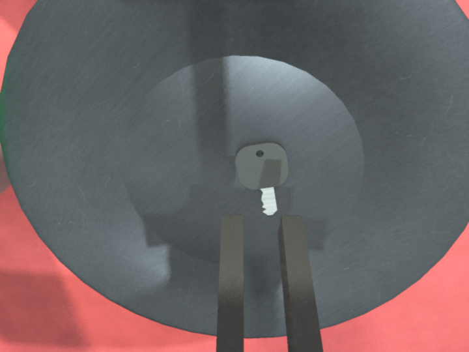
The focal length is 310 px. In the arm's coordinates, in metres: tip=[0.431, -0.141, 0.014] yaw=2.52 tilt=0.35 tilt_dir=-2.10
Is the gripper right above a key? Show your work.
Key: pixel (263, 170)
Spot straight below the gripper: (258, 169)
Error right in the picture ≈ 0.003 m
Error up in the picture ≈ 0.000 m
Picture right, in the arm's axes = (cos(yaw), sin(yaw)) = (cos(2.52), sin(2.52)) = (-0.813, 0.582)
Picture up, in the arm's axes = (-sin(yaw), cos(yaw)) = (-0.582, -0.813)
Move = error right · picture right + error up · picture up = 0.003 · (-0.813, 0.582) + 0.000 · (-0.582, -0.813) = (-0.002, 0.002) m
Target = tip + move = (0.431, -0.141) + (-0.002, 0.002) = (0.429, -0.139) m
Length of the move = √((-0.002)² + 0.002²) = 0.003 m
Lined up (within 0.02 m)? 0.003 < 0.02, so yes
